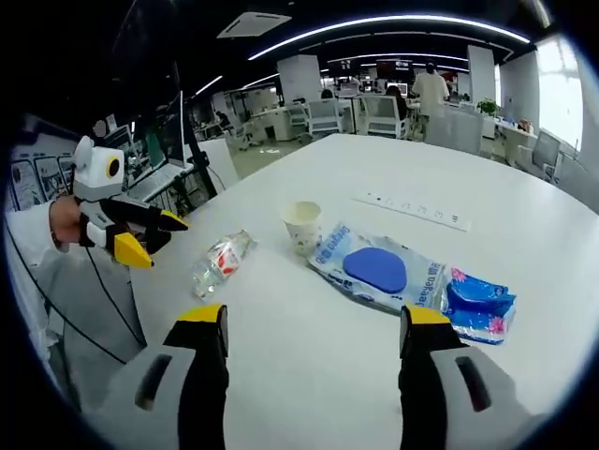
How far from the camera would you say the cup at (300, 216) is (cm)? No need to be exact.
The cup at (300, 216) sits about 36 centimeters away.
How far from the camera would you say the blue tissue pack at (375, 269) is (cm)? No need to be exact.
The blue tissue pack at (375, 269) sits about 30 centimeters away.
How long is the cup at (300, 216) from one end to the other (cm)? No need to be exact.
Roughly 10 centimeters.
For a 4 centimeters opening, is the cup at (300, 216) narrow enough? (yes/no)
No.
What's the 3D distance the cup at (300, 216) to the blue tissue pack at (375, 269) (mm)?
Straight line: 163 millimeters.
